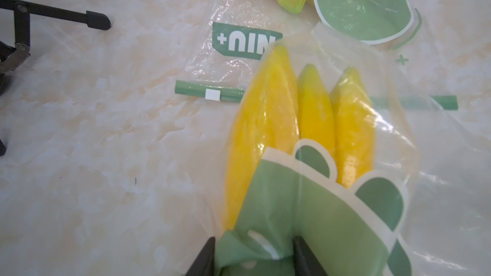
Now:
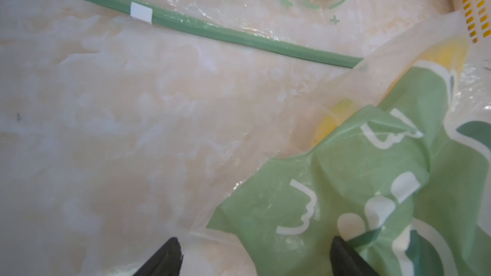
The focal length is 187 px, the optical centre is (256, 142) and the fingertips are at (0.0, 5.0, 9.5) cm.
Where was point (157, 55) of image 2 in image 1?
[222, 124]
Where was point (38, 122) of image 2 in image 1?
[145, 184]
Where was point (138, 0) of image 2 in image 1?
[211, 86]
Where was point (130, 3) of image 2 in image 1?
[205, 90]
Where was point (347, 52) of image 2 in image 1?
[425, 91]
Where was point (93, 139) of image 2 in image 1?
[176, 197]
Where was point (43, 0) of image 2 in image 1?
[155, 97]
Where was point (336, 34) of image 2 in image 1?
[406, 74]
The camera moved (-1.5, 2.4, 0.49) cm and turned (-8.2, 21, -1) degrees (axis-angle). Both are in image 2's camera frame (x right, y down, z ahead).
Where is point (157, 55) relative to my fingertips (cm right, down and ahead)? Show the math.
In image 1: (222, 124)
Lens distortion: small, but non-square pixels can throw off triangulation
Estimated depth ≈ 14.9 cm
Right of the camera ≈ -7.9 cm
Down from the camera ≈ -6.6 cm
From the fingertips = (right, down, depth) - fingertips = (-7.9, -6.6, 14.9) - (0.0, 5.0, 9.5) = (-7.9, -11.6, 5.4) cm
Between the fingers? no
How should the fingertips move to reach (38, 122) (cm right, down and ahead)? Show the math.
In image 1: (145, 184)
Lens distortion: small, but non-square pixels can throw off triangulation
Estimated depth ≈ 12.0 cm
Right of the camera = (x - centre x) × depth / focal length = (38 - 256) × 12.0 / 187 = -14.0 cm
Down from the camera = (y - centre y) × depth / focal length = (122 - 142) × 12.0 / 187 = -1.3 cm
From the fingertips = (right, down, depth) - fingertips = (-14.0, -1.3, 12.0) - (0.0, 5.0, 9.5) = (-14.0, -6.3, 2.5) cm
Between the fingers? no
